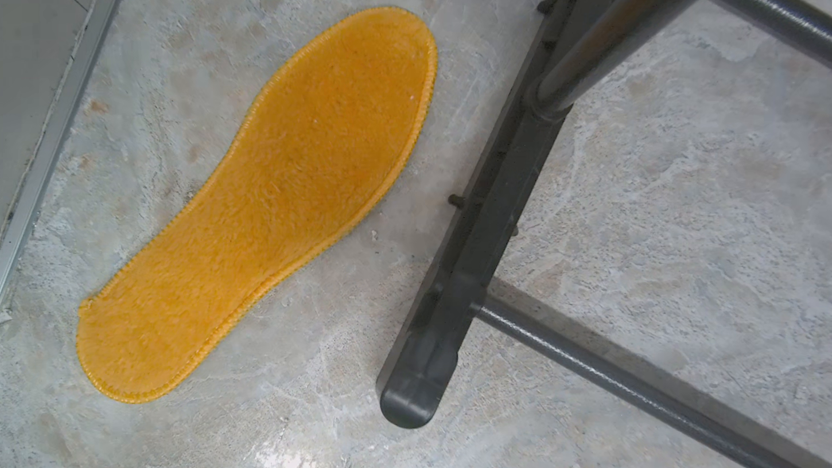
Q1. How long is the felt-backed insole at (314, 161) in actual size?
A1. ~23.9 cm

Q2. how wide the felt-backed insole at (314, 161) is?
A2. ~6.7 cm

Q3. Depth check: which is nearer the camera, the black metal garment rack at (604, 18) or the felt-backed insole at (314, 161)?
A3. the black metal garment rack

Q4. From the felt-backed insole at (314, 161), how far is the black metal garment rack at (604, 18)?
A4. ~13.0 cm

